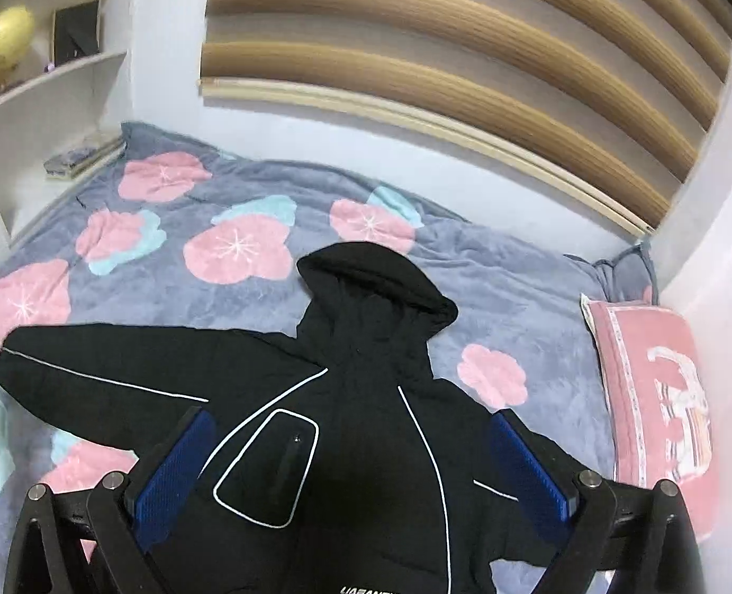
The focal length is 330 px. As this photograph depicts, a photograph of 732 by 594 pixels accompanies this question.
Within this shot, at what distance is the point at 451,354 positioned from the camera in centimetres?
57.0

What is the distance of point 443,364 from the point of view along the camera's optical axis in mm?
552

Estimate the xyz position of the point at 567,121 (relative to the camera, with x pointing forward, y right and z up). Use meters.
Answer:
(0.569, 0.475, 0.417)

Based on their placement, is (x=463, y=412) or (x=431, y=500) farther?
(x=463, y=412)

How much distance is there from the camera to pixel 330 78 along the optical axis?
0.61 metres

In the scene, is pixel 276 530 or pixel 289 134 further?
pixel 289 134

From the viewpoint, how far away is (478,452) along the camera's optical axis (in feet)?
1.45

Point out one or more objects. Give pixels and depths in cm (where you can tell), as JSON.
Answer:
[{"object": "grey blanket", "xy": [260, 191], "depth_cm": 74.0}, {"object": "pink pillow", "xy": [656, 398]}, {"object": "yellow globe", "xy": [3, 39]}, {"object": "black hooded jacket", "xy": [370, 440], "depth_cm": 42.7}, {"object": "bed", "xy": [504, 291], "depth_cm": 71.3}]

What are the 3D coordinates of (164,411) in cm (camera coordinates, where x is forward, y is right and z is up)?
(36.6, -27.9, -15.7)

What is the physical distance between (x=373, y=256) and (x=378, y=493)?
388 millimetres

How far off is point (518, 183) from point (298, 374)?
715 millimetres

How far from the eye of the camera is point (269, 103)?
2.280ft

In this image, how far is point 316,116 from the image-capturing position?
0.71 m

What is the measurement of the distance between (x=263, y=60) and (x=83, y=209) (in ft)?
1.92

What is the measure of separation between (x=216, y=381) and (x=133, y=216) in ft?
1.62

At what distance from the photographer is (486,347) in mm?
602

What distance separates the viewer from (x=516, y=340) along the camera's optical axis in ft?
2.07

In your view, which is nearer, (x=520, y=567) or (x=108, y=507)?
(x=108, y=507)
